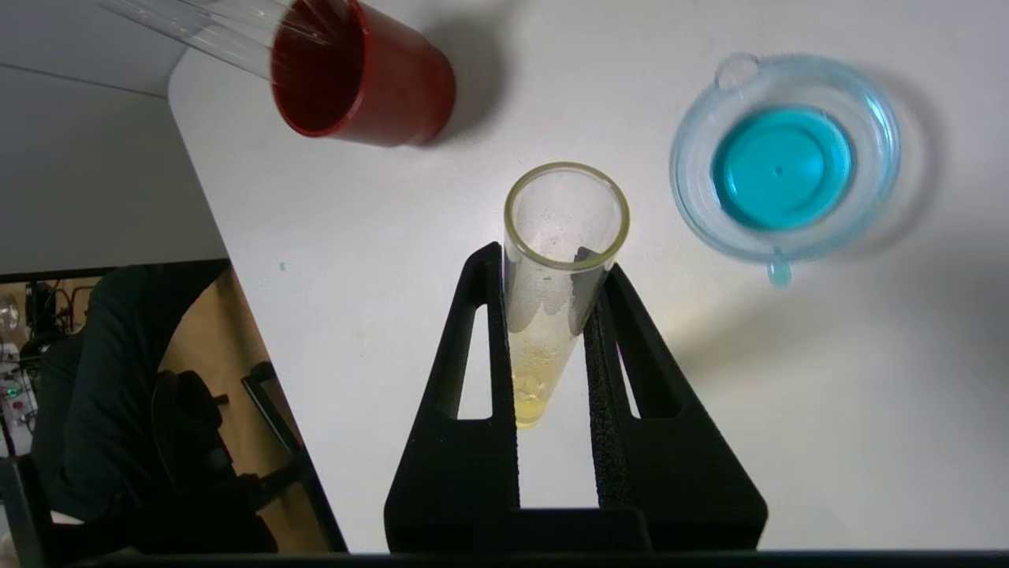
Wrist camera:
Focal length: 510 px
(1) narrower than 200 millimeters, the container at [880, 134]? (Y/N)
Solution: Y
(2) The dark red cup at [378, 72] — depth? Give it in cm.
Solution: around 27 centimeters
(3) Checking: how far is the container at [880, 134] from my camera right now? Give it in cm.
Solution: around 23 centimeters
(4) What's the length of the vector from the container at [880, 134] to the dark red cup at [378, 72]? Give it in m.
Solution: around 0.25 meters
